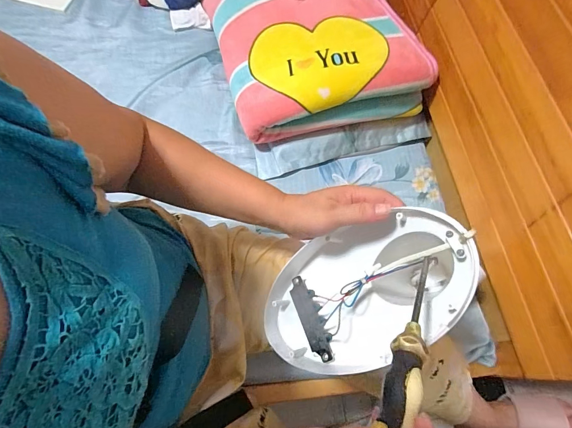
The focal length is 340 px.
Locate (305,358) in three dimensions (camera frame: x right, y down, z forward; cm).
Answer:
(2.3, 16.8, 38.9)

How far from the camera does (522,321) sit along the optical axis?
0.545m

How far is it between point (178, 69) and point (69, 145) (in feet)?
2.223

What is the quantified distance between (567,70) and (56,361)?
0.683 meters

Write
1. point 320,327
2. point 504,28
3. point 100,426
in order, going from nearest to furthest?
point 100,426, point 320,327, point 504,28

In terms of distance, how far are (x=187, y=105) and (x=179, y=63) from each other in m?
0.122

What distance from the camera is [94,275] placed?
0.765 ft

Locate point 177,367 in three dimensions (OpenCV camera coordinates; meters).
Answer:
(-0.115, 0.163, 0.355)

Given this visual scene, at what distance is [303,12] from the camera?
71.4cm

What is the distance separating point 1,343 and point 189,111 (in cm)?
65.5

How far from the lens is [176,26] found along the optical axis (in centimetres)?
85.8

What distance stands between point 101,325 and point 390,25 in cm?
76.4

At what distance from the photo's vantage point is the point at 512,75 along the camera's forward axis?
1.816 feet

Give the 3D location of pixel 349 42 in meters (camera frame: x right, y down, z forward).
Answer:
(0.129, -0.345, 0.676)

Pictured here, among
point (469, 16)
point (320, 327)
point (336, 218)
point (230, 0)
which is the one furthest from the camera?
point (230, 0)

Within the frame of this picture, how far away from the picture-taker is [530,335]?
0.531 m

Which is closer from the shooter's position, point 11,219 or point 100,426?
point 11,219

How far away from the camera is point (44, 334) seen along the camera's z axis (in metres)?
0.211

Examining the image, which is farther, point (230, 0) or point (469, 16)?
point (230, 0)

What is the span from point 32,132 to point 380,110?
637mm

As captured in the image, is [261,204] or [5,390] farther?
[261,204]

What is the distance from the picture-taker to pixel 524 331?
54.4 cm

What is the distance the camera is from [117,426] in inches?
9.56
